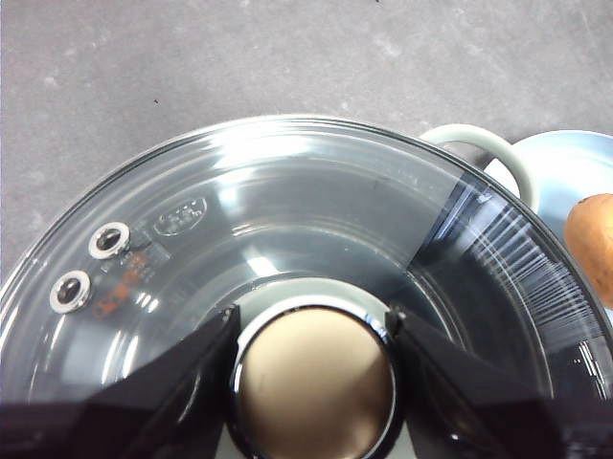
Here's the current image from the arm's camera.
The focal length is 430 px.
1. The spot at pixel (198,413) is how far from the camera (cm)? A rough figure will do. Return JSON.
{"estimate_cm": 9}
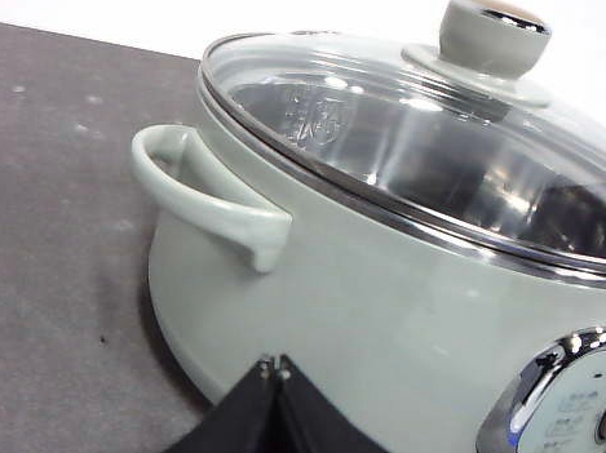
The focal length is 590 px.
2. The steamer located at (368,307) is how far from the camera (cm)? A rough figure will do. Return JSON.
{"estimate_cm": 20}
